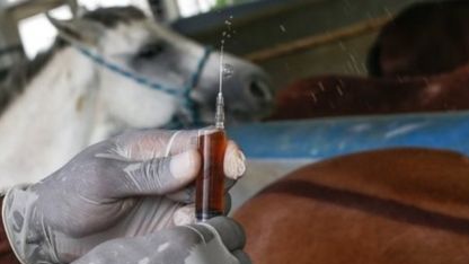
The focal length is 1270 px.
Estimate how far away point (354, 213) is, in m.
1.001
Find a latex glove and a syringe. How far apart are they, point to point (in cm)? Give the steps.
Latex glove: pixel (108, 195), depth ≈ 86.0 cm
Syringe: pixel (212, 161), depth ≈ 82.5 cm
Difference across the image ≈ 7.2 cm
Depth difference = 86.0 - 82.5 = 3.5 cm
Straight-line distance = √(difference across the image² + depth difference²) = √(7.2² + 3.5²) = 8.0 cm
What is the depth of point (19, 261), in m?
0.920
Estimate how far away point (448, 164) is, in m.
1.048
